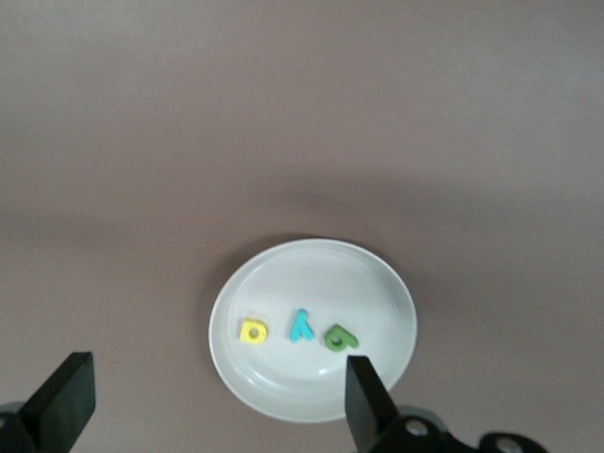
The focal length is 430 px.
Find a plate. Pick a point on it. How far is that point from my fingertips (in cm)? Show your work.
Where the fingertips would meet: pixel (223, 364), depth ≈ 16.4 cm
Plate: pixel (311, 301), depth ≈ 42.3 cm
Ahead = object depth − fingertip depth = 42.3 − 16.4 = 25.9 cm
Right of the fingertips ≈ 7.0 cm
Down from the fingertips ≈ 3.2 cm
Straight-line distance = √(ahead² + right² + down²) = √(25.9² + 7.0² + 3.2²) = 27.0 cm
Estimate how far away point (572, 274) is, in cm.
41.7
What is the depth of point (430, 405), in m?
0.458
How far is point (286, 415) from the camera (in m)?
0.438
